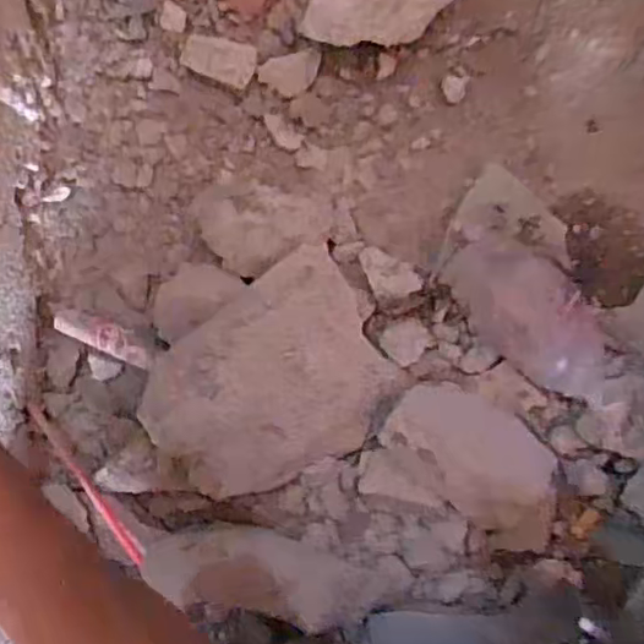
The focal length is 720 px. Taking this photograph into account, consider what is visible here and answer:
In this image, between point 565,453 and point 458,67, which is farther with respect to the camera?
point 458,67

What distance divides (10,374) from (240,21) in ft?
1.192

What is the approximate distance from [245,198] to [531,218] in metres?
0.230

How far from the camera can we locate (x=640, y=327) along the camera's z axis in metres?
0.596

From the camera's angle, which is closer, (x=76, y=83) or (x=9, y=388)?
(x=9, y=388)

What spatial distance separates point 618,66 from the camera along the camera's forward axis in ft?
2.036

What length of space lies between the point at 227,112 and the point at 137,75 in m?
0.089

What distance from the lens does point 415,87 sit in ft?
2.078

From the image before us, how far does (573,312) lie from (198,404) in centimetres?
28.9

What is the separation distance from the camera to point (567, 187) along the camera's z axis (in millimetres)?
609

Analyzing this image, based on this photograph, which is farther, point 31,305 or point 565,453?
point 31,305

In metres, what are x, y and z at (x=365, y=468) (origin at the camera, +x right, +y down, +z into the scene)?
(0.034, 0.116, 0.565)

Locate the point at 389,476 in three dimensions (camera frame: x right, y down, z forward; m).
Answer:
(0.052, 0.120, 0.557)

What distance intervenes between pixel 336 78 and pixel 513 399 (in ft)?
1.001

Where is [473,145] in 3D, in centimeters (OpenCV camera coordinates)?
(12.4, -14.5, 62.8)

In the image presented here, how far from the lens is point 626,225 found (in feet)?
1.961

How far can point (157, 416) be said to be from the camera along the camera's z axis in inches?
22.07

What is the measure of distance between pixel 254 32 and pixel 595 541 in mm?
502

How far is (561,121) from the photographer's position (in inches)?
24.52

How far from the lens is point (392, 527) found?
0.580m

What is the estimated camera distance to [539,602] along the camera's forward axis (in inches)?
21.25
